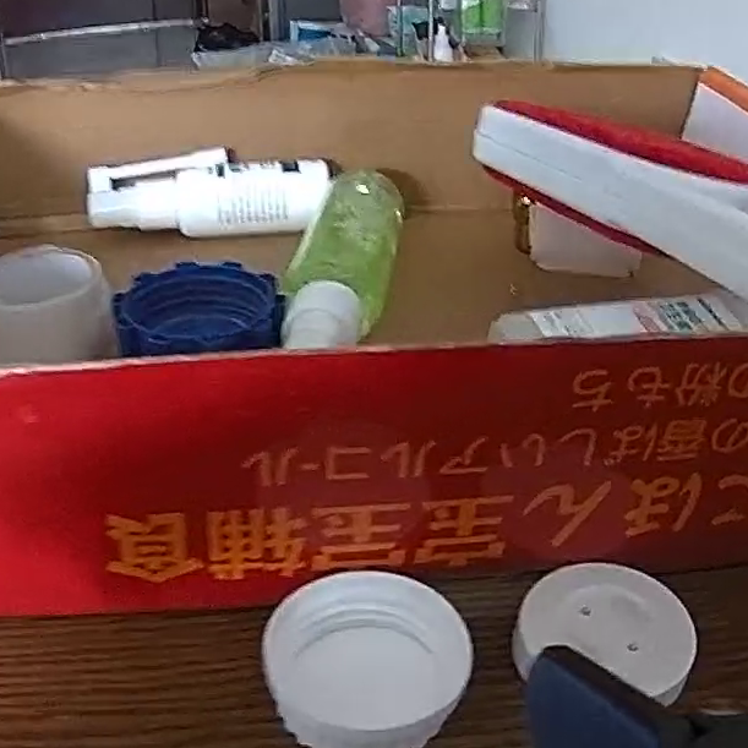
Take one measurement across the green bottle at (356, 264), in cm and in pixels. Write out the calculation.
True size ≈ 3.2 cm
Opposite edges: (296, 253), (393, 272)
Apparent size = √((393 - 296)² + (272 - 253)²) = 99 px
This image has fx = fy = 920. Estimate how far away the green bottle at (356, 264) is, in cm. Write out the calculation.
Depth = focal length × true size / apparent size = 920 × 3.2 / 99 = 29.7 cm
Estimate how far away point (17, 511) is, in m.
0.183
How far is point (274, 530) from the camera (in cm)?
18.9
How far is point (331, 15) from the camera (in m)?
2.687
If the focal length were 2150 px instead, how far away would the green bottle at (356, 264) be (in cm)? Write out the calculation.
Depth = focal length × true size / apparent size = 2150 × 3.2 / 99 = 69.5 cm
